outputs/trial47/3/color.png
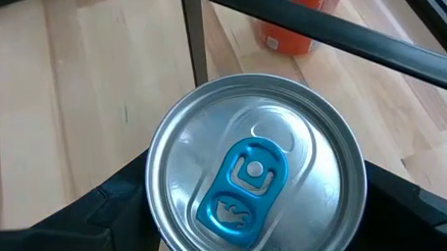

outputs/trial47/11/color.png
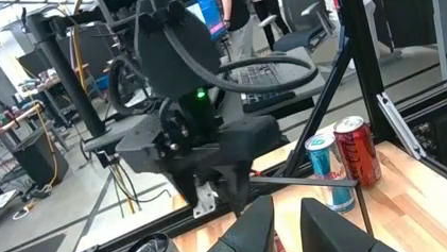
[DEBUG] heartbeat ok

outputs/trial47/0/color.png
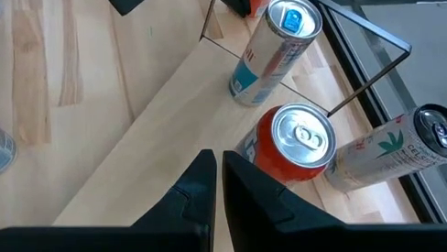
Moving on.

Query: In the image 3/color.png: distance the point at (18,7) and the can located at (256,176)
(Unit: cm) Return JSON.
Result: {"result_cm": 37.1}
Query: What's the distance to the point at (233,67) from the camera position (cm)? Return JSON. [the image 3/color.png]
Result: {"result_cm": 30.6}
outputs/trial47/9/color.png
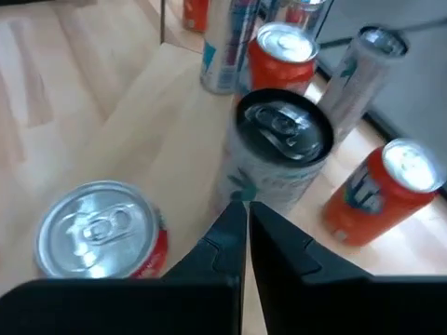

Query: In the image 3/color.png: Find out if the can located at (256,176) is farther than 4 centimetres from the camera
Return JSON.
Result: {"result": true}
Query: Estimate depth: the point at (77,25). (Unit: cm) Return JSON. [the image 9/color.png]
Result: {"result_cm": 49.9}
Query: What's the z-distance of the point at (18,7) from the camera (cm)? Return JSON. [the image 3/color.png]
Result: {"result_cm": 34.3}
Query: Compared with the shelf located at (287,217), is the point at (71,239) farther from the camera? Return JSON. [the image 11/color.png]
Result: {"result": true}
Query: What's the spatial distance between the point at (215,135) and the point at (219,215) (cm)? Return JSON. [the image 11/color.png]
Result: {"result_cm": 40.7}
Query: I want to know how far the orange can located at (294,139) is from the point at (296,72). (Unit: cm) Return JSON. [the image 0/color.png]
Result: {"result_cm": 26.7}
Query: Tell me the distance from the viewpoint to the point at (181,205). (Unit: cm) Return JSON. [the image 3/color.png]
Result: {"result_cm": 7.8}
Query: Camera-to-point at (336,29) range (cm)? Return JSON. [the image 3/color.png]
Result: {"result_cm": 10.1}
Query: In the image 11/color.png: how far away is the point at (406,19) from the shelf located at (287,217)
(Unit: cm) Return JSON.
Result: {"result_cm": 324.4}
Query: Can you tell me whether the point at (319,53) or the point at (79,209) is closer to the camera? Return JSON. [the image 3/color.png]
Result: {"result": "point at (79,209)"}
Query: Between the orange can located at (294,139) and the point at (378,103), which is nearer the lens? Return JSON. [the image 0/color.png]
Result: {"result": "orange can located at (294,139)"}
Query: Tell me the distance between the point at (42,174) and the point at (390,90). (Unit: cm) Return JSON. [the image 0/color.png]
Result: {"result_cm": 177.7}
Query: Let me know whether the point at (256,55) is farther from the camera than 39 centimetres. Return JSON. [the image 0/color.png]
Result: {"result": false}
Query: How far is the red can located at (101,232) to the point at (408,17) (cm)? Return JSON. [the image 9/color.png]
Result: {"result_cm": 324.6}
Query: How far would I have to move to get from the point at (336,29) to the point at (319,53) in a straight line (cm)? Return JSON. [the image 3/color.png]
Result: {"result_cm": 21.8}
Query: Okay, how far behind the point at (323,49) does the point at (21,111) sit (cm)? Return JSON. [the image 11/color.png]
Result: {"result_cm": 130.3}
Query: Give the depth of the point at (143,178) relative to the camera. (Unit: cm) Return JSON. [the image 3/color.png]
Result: {"result_cm": 8.2}
